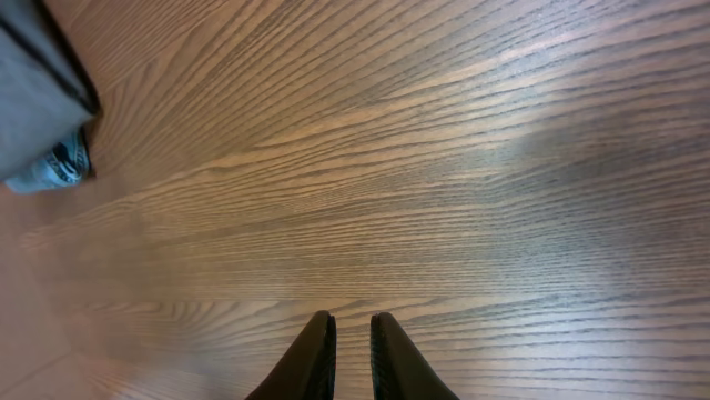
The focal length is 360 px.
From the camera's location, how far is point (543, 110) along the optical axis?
216 mm

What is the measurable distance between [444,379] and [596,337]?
12.9cm

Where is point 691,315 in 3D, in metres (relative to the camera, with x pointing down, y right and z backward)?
(0.068, 0.199, -0.209)

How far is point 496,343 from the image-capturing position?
0.277m

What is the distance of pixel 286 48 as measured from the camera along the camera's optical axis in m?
0.292

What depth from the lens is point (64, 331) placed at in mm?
796

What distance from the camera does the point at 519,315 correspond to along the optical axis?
10.28 inches

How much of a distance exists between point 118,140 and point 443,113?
41.6cm

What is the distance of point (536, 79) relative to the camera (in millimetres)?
213

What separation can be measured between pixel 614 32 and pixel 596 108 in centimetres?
3.9

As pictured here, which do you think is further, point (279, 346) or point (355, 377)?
point (279, 346)

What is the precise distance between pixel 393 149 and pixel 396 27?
0.084 meters

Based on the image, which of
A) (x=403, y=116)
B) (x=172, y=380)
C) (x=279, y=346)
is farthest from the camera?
(x=172, y=380)

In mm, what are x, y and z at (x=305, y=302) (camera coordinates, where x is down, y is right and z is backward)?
(107, -47, -371)

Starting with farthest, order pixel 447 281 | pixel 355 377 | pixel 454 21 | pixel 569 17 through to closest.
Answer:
pixel 355 377 > pixel 447 281 > pixel 454 21 > pixel 569 17

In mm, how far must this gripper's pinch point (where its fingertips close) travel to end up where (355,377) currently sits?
311

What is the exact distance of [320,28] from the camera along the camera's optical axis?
0.893 feet

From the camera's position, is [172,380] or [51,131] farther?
[172,380]

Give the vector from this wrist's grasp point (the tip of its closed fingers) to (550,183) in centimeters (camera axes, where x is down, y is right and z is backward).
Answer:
(-4.4, 12.6, -13.1)

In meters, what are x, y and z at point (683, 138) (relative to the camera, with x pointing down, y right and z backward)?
(-0.032, 0.175, -0.188)

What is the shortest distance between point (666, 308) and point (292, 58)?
0.308 meters

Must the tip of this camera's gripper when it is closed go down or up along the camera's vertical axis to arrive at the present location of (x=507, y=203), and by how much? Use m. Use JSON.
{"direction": "up", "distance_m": 0.031}

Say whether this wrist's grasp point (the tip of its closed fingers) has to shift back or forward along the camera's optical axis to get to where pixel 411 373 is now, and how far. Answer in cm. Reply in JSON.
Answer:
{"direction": "back", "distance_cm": 3.4}

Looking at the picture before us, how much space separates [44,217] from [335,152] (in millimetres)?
654

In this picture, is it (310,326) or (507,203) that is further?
(507,203)

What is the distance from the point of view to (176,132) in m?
0.392

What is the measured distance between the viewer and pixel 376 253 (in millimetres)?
308
